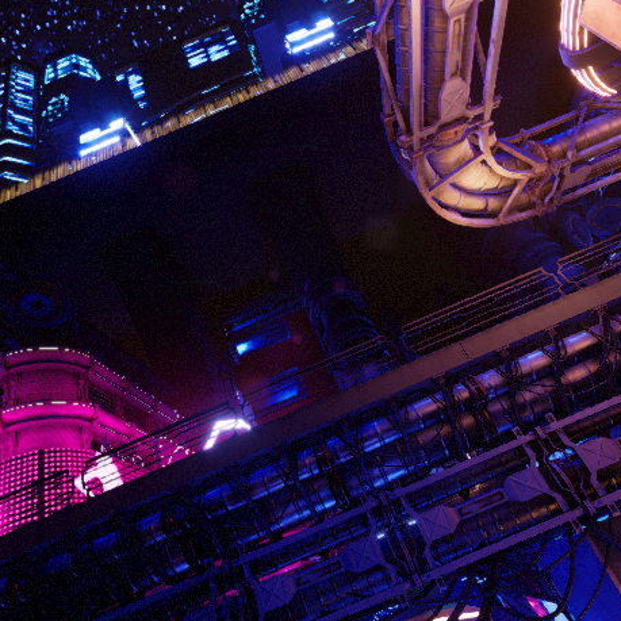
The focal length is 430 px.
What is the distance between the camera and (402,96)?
11622 mm

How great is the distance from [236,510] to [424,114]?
13376mm

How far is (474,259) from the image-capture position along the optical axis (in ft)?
202

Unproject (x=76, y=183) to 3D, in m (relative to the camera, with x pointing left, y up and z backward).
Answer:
(35.12, 19.13, -65.83)

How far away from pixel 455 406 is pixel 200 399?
47033mm

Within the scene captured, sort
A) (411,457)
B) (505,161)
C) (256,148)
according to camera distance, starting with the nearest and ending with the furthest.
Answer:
1. (411,457)
2. (505,161)
3. (256,148)

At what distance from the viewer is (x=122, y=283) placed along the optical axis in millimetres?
65977

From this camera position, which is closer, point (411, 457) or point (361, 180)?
point (411, 457)

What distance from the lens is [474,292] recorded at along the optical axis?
6618 cm

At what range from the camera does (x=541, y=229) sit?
6214 centimetres

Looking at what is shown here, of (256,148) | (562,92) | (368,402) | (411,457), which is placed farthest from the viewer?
(562,92)

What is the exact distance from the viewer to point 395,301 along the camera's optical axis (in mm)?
74356

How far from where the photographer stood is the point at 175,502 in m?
13.3

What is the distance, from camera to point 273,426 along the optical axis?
494 inches

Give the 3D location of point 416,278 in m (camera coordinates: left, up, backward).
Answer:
(-18.62, 5.70, -75.87)

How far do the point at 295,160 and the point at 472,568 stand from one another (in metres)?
61.1

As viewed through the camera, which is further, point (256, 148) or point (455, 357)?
point (256, 148)

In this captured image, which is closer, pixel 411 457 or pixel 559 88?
pixel 411 457

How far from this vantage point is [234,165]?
63.2 metres

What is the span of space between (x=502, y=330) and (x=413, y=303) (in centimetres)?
6203

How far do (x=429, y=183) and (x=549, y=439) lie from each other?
8.71 metres

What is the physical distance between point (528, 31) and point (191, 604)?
257 ft

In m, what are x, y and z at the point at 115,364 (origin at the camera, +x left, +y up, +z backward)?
(24.01, -6.69, -53.71)
